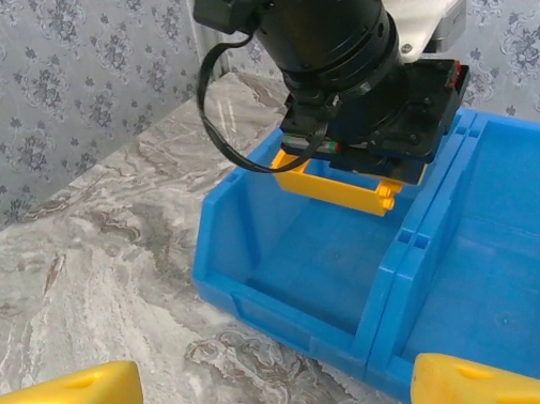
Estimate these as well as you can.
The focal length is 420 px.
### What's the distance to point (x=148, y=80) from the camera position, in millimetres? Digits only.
672

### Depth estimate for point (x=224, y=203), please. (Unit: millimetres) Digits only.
328

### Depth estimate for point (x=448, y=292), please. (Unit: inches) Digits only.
14.2

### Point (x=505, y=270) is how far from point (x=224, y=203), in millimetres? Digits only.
260

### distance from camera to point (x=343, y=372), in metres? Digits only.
0.299

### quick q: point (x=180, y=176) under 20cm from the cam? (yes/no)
No.

